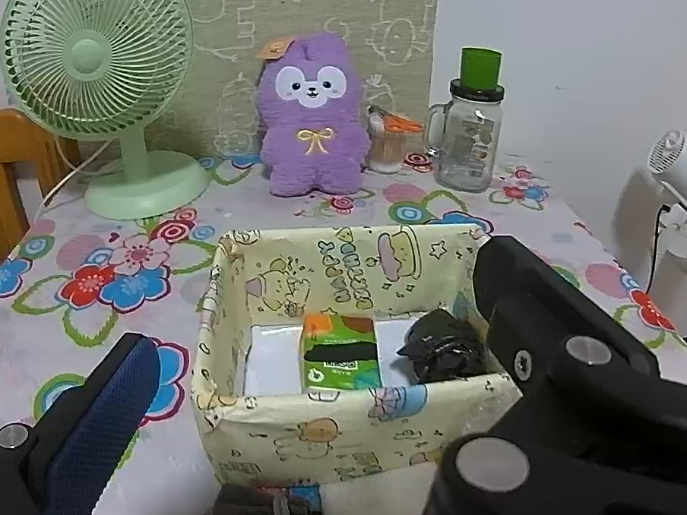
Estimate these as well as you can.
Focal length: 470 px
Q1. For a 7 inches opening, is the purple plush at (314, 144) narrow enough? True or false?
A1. True

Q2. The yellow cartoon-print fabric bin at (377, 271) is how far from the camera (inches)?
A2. 13.9 inches

